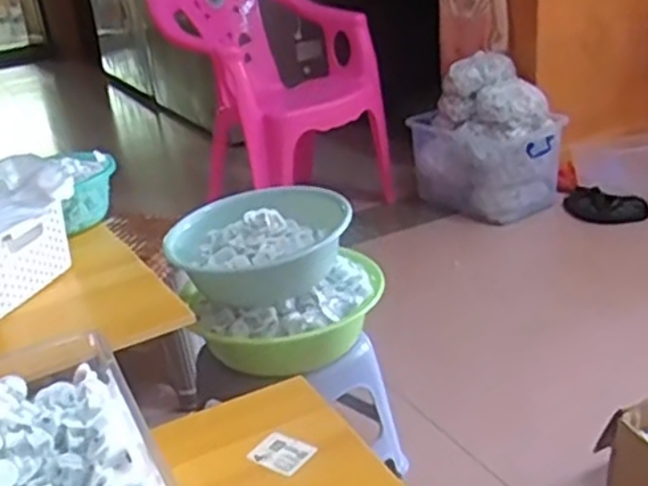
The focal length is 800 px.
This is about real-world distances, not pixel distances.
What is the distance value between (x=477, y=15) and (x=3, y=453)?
6.326 ft

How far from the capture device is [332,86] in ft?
7.793

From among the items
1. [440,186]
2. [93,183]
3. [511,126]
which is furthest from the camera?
[440,186]

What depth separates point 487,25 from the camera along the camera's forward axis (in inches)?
89.42

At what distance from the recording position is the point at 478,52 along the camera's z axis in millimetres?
2242

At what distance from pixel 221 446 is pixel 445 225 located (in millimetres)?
1441

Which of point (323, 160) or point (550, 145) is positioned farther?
point (323, 160)

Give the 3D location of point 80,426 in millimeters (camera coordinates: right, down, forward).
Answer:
(-216, 163, 693)

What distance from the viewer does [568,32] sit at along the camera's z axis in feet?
7.517

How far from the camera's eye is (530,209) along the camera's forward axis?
7.412 ft

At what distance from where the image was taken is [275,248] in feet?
3.903

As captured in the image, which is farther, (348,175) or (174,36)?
(348,175)

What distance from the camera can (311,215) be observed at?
126.2 cm

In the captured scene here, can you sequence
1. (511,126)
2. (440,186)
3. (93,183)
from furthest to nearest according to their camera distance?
(440,186) → (511,126) → (93,183)

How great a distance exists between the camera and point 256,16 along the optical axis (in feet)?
7.463

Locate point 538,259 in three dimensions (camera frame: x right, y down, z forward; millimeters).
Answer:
(577, 46, 2176)

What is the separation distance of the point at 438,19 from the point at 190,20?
2.337ft

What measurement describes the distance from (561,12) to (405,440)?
1.362m

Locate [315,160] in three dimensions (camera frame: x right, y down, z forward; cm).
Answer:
(-2.8, -25.8, 250.4)

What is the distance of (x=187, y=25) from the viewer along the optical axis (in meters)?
2.159

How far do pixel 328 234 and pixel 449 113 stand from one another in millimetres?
1094

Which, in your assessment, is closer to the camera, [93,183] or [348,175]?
[93,183]
